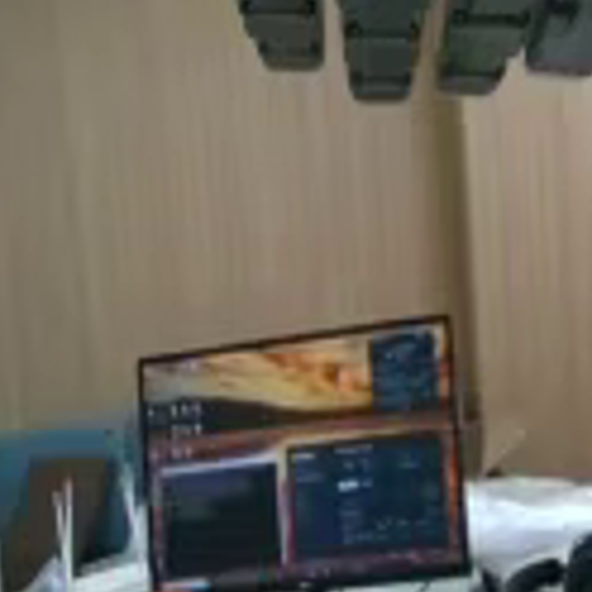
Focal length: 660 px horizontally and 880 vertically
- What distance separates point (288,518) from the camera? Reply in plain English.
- Point (288,518) sits about 1.08 meters away.
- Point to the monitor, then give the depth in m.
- (303,465), 1.09 meters
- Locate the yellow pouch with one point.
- I don't see a yellow pouch.
